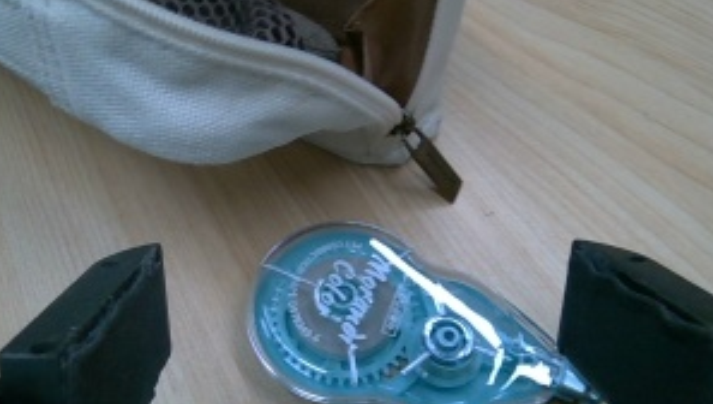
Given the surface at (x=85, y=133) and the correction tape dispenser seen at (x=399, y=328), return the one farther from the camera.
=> The surface at (x=85, y=133).
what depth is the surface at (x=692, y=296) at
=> It's roughly 0.076m from the lens.
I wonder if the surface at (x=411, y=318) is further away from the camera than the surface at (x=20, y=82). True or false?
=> false
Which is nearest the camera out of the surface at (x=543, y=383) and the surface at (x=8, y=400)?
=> It's the surface at (x=8, y=400).
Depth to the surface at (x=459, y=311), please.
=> Maybe 0.135m.
